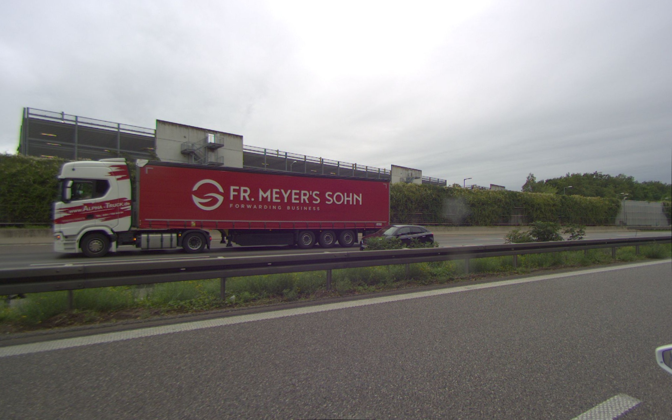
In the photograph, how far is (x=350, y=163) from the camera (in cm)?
7846

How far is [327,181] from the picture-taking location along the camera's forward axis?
1936cm

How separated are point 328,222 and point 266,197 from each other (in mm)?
3791

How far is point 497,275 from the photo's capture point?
829 cm

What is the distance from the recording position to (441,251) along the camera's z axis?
25.8ft

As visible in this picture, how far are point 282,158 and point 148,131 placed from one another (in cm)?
2349

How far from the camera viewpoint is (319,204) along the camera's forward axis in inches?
752

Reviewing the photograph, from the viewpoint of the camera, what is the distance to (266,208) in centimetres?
1758

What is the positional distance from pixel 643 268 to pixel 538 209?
4004 cm

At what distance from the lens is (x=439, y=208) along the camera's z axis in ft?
121

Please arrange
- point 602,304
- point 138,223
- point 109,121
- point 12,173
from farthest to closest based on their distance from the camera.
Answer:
point 109,121 > point 12,173 > point 138,223 > point 602,304

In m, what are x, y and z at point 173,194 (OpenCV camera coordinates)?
(-7.50, -0.78, 15.67)

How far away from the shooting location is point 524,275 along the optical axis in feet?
27.2

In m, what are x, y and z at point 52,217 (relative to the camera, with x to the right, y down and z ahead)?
(-17.31, 0.31, 20.88)

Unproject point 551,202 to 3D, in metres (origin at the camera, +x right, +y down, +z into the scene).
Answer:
(28.86, -1.33, 46.76)

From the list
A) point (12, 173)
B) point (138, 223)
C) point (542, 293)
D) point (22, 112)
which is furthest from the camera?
point (22, 112)

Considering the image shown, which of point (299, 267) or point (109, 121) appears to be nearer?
point (299, 267)

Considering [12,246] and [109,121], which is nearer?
[12,246]

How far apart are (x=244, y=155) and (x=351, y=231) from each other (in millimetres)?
47597

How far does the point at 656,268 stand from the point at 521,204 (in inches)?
1445

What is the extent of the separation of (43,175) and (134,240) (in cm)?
1095

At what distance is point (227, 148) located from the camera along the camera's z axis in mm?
57825

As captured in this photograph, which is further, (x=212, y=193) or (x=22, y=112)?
(x=22, y=112)
